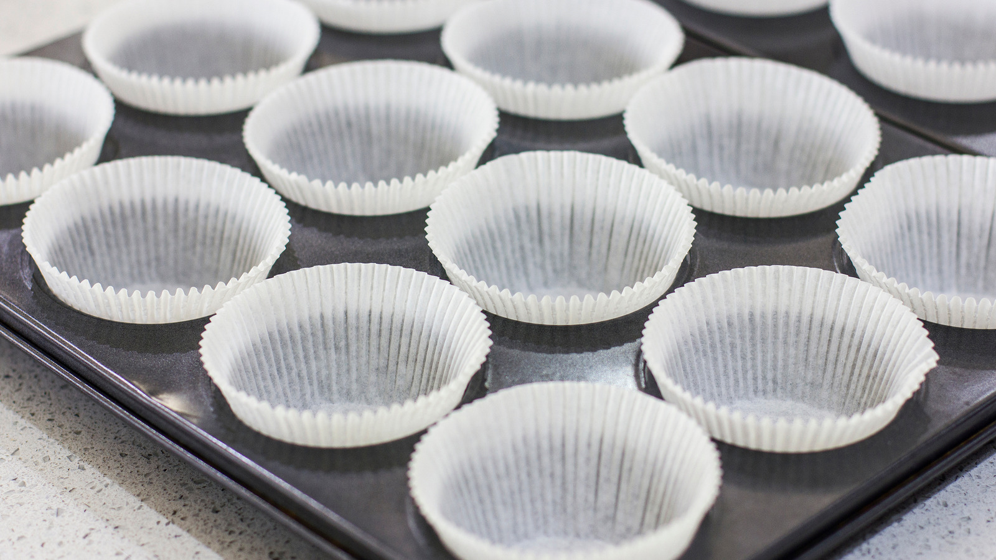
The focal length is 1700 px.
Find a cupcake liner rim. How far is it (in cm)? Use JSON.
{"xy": [797, 420], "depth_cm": 38.0}
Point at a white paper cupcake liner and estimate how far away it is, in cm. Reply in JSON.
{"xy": [786, 356], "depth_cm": 43.0}
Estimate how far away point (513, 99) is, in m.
0.499
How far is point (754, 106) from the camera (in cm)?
50.8
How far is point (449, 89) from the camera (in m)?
0.499
